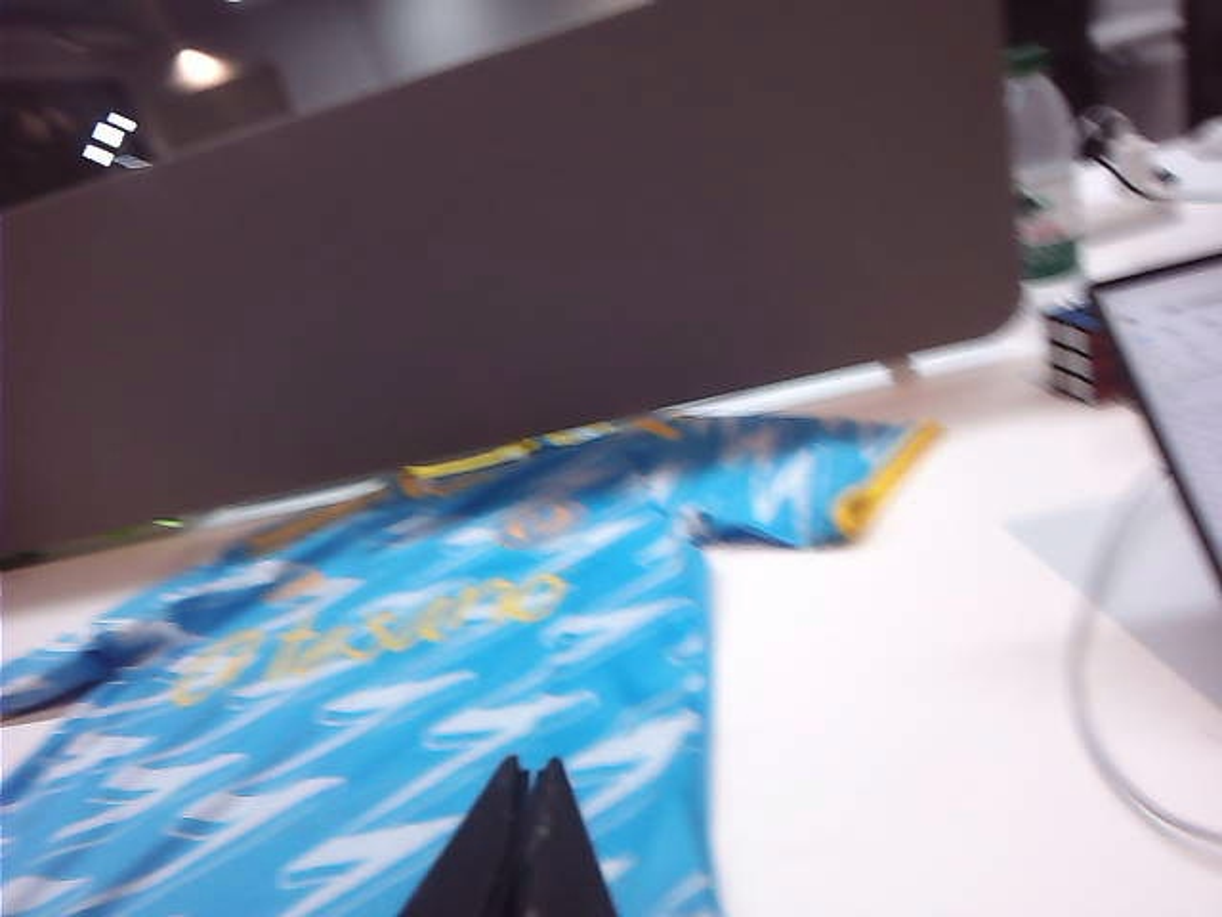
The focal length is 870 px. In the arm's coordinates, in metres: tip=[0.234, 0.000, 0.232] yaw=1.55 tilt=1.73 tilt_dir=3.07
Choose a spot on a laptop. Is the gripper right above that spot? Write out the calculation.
Laptop: pixel (1175, 383)
Going straight down, the gripper lands: below the picture
Offset right in the picture: about 0.220 m
Offset up in the picture: about 0.287 m
Picture right, in the arm's axes = (cos(yaw), sin(yaw)) = (cos(1.55), sin(1.55)) = (0.021, 1.000)
Picture up, in the arm's axes = (-sin(yaw), cos(yaw)) = (-1.000, 0.021)
Move = offset right * picture right + offset up * picture up = 0.220 * (0.021, 1.000) + 0.287 * (-1.000, 0.021) = (-0.282, 0.226) m
Target = tip + move = (0.234, 0.000) + (-0.282, 0.226) = (-0.048, 0.226) m
Distance to move = sqrt((-0.282)^2 + 0.226^2) = 0.361 m
Lined up (within 0.02 m)? 0.361 >= 0.02, so no
